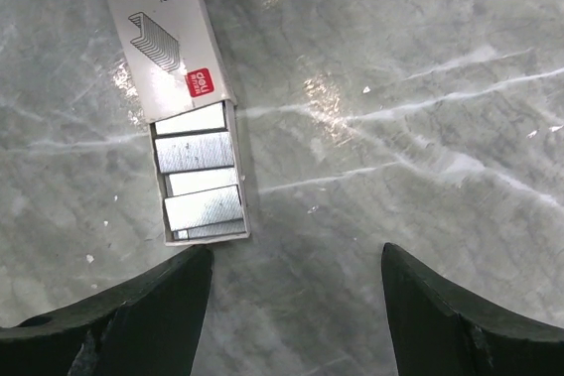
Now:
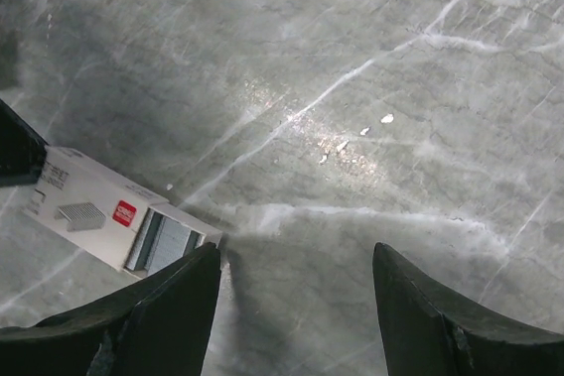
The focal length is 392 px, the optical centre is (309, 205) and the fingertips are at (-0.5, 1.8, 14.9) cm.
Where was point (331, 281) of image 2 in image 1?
[488, 250]
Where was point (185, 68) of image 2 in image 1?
out of view
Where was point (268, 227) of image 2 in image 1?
[452, 176]
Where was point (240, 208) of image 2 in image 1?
[432, 145]
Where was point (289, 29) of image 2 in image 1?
out of view
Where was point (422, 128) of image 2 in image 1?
out of view
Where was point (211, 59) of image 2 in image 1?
out of view
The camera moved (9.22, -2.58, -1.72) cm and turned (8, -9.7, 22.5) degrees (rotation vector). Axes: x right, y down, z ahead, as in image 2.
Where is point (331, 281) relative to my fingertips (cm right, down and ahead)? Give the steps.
In image 1: (488, 250)
Lens distortion: small
With the camera's turn undone = (488, 250) rotated by (-8, 9.7, -22.5) degrees = (593, 218)
Disparity in x = 593 − 331 = 262 px
Pixels from centre = 593 − 309 = 284 px
Depth = (focal length × move right − pixels from centre × move ahead) / disparity = (392 × 9.22 − 284 × (-1.72)) / 262 = (3614.24 − (-488.48)) / 262 = 4102.72 / 262 = 15.7 cm
Right of the camera = (x − centre x) × depth / focal length = (331 − 309) × 15.7 / 392 = 0.9 cm
Down from the camera = (y − centre y) × depth / focal length = (281 − 205) × 15.7 / 392 = 3.0 cm
From the fingertips = (right, down, depth) − fingertips = (0.9, 3.0, 15.7) − (-0.5, 1.8, 14.9) = (1.4, 1.2, 0.8) cm
Would closing now pinch that exact spot? maybe
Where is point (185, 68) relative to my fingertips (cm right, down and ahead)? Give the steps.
In image 1: out of view, so can't triangulate
Estimated depth ≈ 16.9 cm
Right of the camera = (x − centre x) × depth / focal length = (185 − 309) × 16.9 / 392 = -5.3 cm
Down from the camera = (y − centre y) × depth / focal length = (68 − 205) × 16.9 / 392 = -5.9 cm
From the fingertips = (right, down, depth) − fingertips = (-5.3, -5.9, 16.9) − (-0.5, 1.8, 14.9) = (-4.8, -7.7, 2.0) cm
Would closing now pinch that exact spot? no
